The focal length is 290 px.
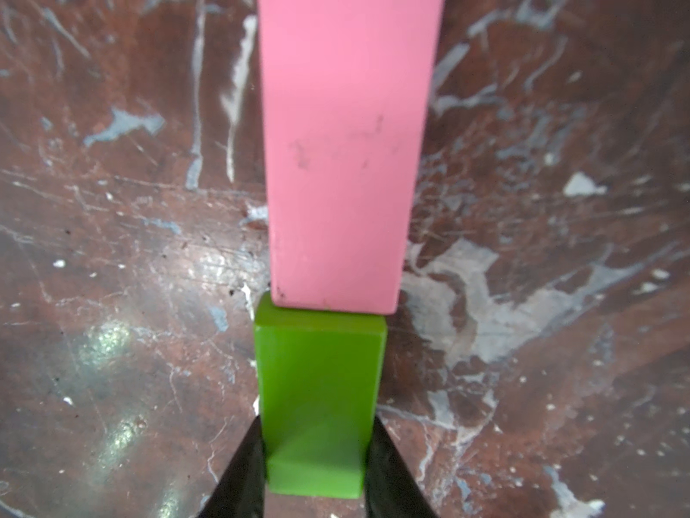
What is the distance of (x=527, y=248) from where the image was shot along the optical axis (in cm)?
7.8

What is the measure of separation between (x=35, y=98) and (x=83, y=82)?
1.4 centimetres

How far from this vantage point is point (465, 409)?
100mm

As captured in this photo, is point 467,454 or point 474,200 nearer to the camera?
point 474,200

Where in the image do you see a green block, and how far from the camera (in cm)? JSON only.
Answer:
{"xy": [318, 381], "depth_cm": 7.0}

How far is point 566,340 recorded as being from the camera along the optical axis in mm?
89

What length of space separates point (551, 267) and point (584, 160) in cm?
2.4

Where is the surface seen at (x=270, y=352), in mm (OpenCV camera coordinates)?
(-18, 20, 67)

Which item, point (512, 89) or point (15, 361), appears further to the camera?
point (15, 361)

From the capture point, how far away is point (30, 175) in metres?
0.068

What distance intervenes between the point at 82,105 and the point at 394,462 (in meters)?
0.110

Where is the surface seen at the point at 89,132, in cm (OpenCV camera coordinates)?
(-6.3, -2.9, 6.5)

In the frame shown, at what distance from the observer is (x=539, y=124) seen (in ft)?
0.219

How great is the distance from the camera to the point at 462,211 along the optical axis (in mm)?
74

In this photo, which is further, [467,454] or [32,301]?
[467,454]

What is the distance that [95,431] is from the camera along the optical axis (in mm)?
108

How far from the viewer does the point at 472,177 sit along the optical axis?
71 mm

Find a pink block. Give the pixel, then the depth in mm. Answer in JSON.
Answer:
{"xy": [343, 156], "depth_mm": 54}

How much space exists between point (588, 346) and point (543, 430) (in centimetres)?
3.3
